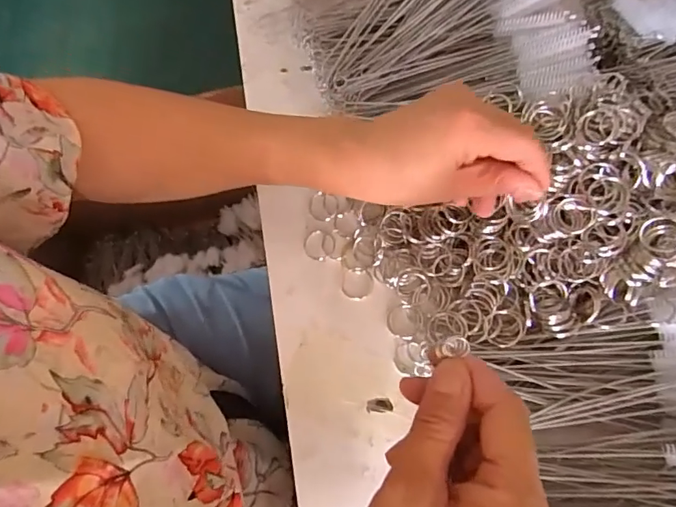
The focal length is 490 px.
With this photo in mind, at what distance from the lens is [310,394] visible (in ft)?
1.169

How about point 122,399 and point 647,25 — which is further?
point 647,25

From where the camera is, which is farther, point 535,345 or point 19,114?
point 535,345

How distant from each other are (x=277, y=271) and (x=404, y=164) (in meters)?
0.150

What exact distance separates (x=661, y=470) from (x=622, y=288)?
0.364 feet

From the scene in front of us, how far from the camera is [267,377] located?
0.420 metres

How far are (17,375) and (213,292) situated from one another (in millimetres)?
267

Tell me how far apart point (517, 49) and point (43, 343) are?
0.378 m

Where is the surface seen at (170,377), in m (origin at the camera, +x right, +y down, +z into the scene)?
(-0.105, 0.078, 0.306)

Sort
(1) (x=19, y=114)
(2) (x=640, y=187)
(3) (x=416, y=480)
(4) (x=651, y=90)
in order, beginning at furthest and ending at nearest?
(4) (x=651, y=90)
(2) (x=640, y=187)
(1) (x=19, y=114)
(3) (x=416, y=480)

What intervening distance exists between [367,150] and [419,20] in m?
0.186

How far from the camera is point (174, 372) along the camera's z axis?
31.2 centimetres

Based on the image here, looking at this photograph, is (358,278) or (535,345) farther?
(358,278)

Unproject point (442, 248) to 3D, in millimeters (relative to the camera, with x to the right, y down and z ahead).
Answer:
(77, -4, 365)

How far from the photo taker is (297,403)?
0.355 meters

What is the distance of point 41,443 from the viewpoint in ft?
0.616

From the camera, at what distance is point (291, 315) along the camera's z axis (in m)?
0.371

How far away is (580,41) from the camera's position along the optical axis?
1.235ft

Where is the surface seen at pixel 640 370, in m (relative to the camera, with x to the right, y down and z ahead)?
(0.195, 0.075, 0.325)

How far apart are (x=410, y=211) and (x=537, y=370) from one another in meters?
0.140

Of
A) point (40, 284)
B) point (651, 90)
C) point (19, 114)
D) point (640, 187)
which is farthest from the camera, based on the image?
point (651, 90)

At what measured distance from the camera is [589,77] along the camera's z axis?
0.365m

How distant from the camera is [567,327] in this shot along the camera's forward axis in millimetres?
334
